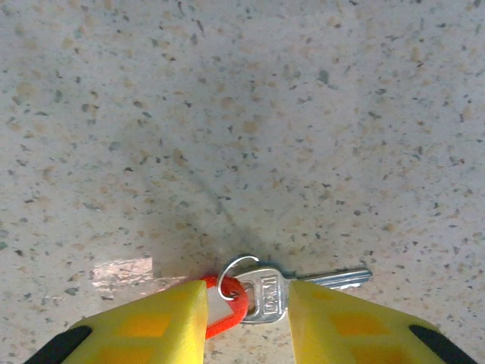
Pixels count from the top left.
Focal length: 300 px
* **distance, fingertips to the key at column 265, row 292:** 0.018 metres
